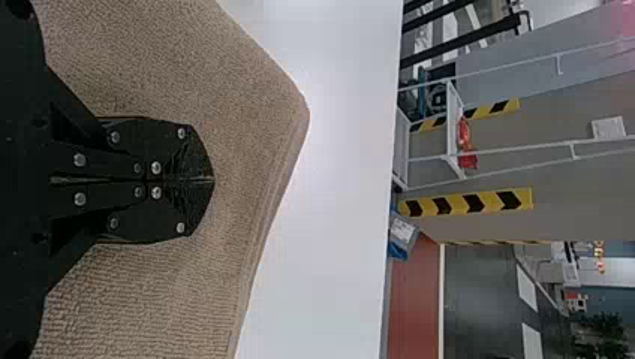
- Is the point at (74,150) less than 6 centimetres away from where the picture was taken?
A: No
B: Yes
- A
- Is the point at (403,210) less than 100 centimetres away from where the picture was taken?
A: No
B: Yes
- A
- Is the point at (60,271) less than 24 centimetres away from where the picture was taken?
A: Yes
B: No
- A
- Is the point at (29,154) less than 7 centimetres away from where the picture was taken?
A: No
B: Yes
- A
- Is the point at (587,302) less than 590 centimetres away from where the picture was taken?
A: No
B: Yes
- A
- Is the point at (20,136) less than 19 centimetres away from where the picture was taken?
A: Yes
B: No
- A
